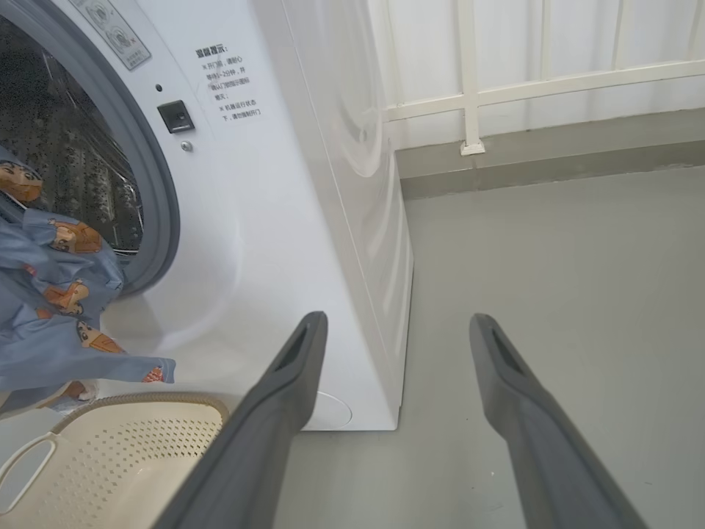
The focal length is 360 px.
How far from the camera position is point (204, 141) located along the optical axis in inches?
11.39

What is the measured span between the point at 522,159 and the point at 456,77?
27.3 cm

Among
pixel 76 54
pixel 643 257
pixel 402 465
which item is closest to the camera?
pixel 76 54

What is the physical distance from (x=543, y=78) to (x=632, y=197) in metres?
0.373

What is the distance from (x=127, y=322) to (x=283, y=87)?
14.39 inches

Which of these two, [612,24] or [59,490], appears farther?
[612,24]

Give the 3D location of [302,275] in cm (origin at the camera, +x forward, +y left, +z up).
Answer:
(33.6, 4.4, -1.0)

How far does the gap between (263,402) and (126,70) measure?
29.6 centimetres

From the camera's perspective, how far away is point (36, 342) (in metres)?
0.298

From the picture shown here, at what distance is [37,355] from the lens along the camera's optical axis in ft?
0.968

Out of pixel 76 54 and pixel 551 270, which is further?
pixel 551 270

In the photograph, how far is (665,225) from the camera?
66.0 centimetres

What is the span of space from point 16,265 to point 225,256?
167 mm

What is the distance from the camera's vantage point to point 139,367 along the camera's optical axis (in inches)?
13.37

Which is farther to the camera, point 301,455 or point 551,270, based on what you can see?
point 551,270

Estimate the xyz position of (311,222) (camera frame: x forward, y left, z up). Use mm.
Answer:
(298, 33, 35)

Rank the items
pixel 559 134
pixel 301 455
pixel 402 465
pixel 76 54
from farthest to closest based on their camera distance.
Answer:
1. pixel 559 134
2. pixel 301 455
3. pixel 402 465
4. pixel 76 54

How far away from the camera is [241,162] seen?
27.6 cm

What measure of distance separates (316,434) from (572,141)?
94.2 cm

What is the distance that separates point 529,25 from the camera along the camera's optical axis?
2.635ft

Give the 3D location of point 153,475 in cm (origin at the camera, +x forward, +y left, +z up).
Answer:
(57.5, 30.7, -32.8)

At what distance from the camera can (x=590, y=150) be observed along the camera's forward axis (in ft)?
2.763

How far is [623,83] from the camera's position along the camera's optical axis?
32.60 inches
